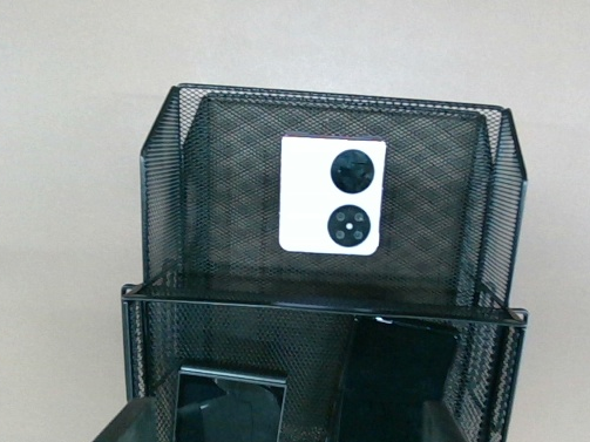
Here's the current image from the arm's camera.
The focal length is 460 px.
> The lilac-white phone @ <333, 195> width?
around 7.4 cm
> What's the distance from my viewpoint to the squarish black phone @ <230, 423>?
around 30.7 cm
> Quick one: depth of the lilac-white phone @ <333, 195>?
around 33.1 cm
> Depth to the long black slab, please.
around 32.7 cm
